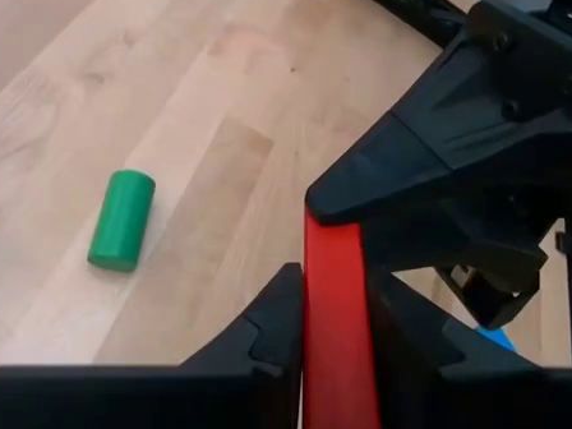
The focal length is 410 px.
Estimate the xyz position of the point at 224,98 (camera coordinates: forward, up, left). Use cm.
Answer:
(36.2, 10.1, 5.4)

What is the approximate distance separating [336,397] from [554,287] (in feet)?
1.55

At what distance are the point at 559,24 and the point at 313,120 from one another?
0.30 metres

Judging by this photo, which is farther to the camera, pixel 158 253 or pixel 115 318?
pixel 158 253

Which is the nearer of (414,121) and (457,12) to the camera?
(414,121)

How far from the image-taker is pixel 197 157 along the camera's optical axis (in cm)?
32.9

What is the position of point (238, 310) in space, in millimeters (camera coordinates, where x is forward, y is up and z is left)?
(294, -69, 34)

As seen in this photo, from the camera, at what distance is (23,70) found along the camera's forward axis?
297 mm

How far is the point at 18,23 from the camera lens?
1.017 ft

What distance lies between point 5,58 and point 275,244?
0.24 m

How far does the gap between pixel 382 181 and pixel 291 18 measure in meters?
0.39

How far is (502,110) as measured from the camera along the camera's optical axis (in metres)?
0.11

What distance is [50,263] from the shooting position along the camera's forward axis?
0.26m

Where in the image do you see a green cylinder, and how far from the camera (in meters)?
[121, 218], 0.262 meters

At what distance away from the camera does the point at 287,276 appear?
9.7 centimetres

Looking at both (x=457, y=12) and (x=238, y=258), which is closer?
(x=238, y=258)

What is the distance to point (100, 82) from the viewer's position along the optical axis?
0.32m

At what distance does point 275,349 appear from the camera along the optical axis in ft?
0.21
